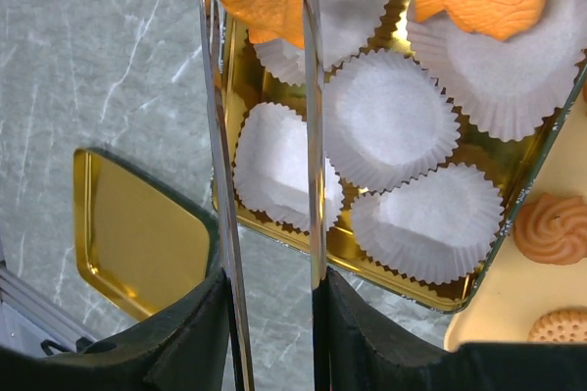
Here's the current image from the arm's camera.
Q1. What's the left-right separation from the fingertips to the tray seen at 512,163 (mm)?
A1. 110 right

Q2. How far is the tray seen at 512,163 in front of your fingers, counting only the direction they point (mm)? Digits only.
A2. 61

